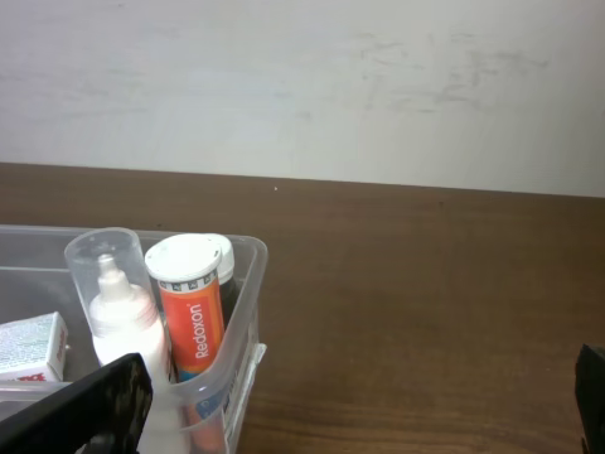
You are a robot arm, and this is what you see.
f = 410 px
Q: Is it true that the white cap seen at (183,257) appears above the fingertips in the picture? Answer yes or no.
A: Yes.
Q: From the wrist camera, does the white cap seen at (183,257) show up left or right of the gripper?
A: Left.
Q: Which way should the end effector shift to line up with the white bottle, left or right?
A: Left.
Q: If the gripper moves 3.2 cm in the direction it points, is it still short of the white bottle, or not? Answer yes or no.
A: Yes.
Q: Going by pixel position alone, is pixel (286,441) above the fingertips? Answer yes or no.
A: No.
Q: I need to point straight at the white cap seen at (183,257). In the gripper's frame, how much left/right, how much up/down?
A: Left 7.7 cm / down 2.2 cm.
